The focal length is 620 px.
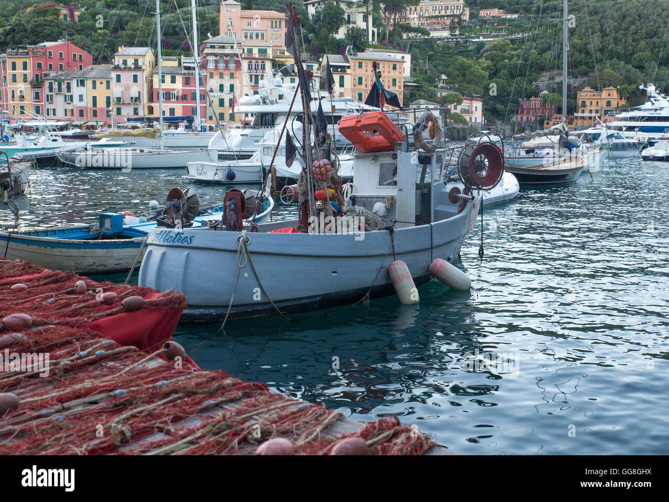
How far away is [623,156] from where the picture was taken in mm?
69528

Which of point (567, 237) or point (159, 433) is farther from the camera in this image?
point (567, 237)

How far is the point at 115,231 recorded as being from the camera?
15.9 m

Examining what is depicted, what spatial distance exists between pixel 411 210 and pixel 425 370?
5.22m

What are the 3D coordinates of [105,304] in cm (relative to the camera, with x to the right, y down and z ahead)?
(-309, 73, 837)

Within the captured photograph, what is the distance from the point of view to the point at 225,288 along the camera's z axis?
11.1m

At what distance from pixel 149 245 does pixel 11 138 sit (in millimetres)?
54111

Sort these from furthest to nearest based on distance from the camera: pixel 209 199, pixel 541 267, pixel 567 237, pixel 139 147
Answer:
pixel 139 147
pixel 209 199
pixel 567 237
pixel 541 267

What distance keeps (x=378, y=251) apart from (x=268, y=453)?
8.62 m

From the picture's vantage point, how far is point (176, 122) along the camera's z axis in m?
73.1

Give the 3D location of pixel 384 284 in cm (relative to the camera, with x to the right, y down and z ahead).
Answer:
(106, 70, 1301)

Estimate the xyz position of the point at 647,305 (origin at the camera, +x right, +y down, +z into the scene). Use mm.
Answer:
(6602, 1156, 13020)

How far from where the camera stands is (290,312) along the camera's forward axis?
11768 mm

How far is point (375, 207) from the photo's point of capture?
45.8 ft

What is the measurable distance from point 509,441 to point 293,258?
5389 millimetres

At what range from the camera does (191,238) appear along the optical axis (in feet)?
35.7

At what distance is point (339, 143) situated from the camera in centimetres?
4037

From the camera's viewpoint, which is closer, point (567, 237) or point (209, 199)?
point (567, 237)

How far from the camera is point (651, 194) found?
1340 inches

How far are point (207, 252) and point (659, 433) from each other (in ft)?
24.2

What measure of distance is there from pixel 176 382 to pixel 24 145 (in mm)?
52876

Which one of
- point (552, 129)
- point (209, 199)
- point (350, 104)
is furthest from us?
point (552, 129)
